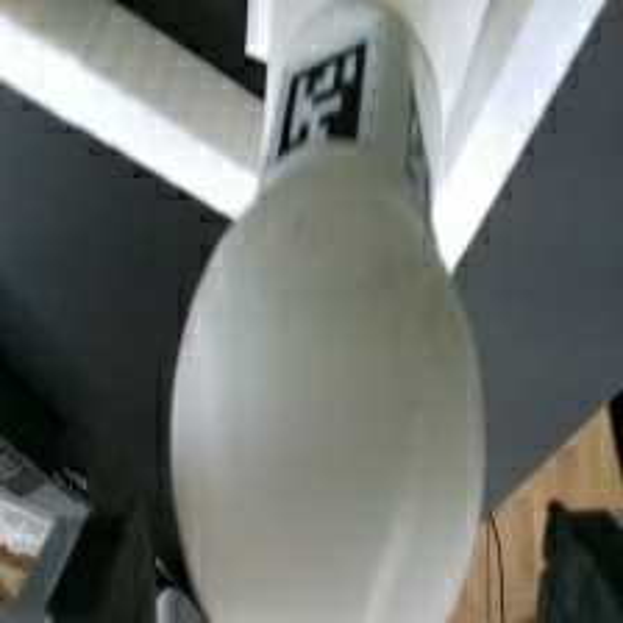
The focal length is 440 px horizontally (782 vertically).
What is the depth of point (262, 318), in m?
0.069
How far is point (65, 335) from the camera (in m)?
0.323
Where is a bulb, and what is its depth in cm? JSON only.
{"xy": [321, 362], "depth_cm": 6.7}
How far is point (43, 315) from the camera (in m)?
0.315
